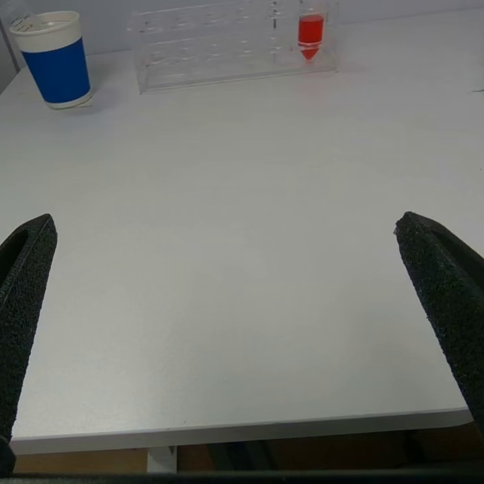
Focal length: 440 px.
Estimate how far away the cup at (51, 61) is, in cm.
50.8
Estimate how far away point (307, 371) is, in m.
0.230
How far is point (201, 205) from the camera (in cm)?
35.0
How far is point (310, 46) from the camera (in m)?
0.508
